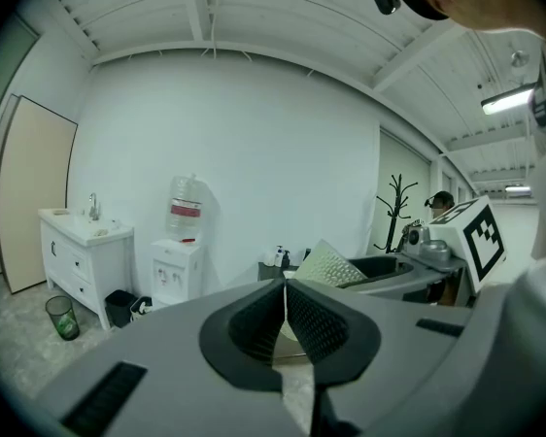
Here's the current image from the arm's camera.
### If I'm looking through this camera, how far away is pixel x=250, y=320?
69 mm

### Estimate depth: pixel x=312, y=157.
1179 mm

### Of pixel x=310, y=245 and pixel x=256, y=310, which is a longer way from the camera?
pixel x=310, y=245

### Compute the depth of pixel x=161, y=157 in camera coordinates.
1013 mm

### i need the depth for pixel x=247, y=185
1126 mm

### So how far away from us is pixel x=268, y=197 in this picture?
1155 mm

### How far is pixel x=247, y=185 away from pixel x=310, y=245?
726 mm

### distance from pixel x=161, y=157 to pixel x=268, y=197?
964 mm

